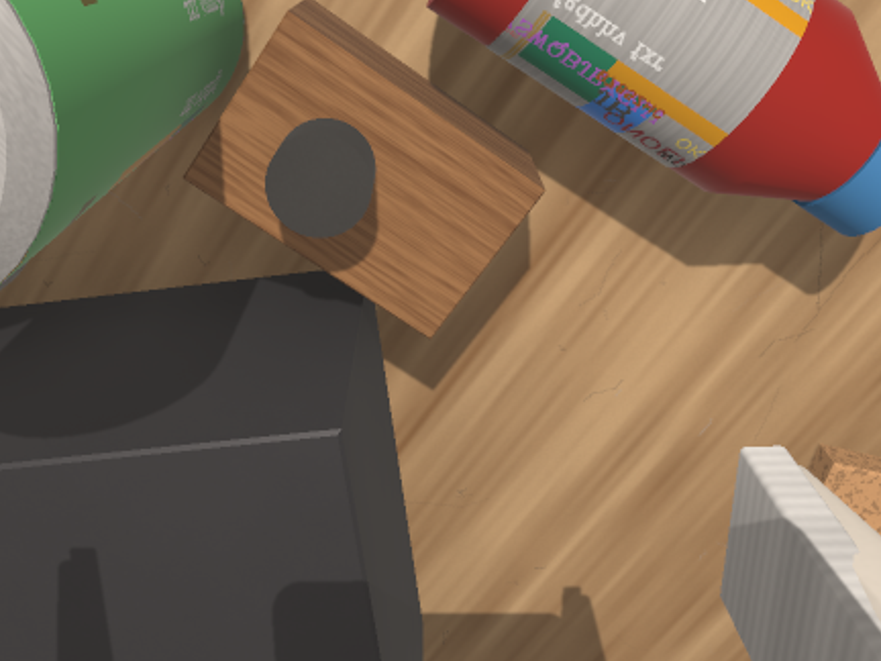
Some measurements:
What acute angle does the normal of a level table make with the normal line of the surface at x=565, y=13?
~22 degrees.
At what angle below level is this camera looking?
~67 degrees.
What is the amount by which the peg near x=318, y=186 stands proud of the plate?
~1.6cm.
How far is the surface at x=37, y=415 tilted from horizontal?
~90 degrees.
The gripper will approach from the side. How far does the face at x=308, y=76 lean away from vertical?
~90 degrees.
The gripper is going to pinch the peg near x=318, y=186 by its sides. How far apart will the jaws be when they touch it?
~2.1cm.
